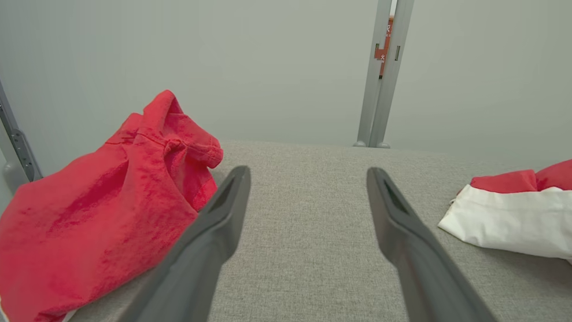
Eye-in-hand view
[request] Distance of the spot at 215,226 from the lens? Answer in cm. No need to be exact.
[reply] 8 centimetres
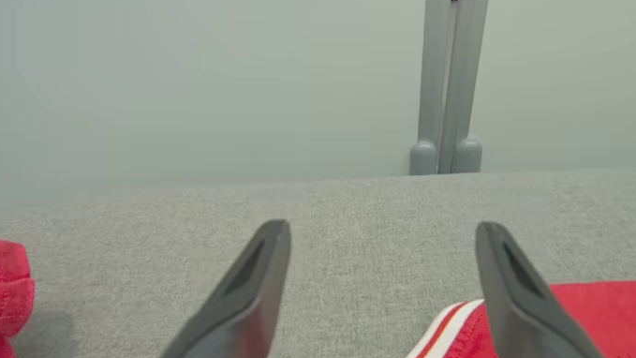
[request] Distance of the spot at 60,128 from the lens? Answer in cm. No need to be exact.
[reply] 65 centimetres
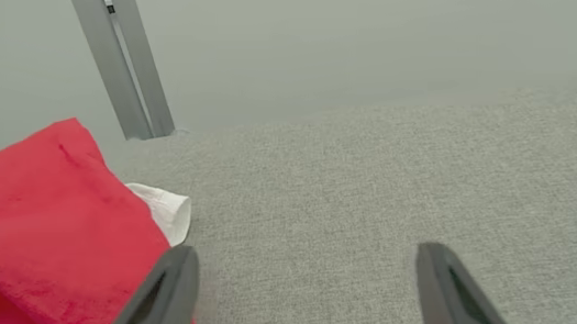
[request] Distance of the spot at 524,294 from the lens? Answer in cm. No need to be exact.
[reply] 23 centimetres
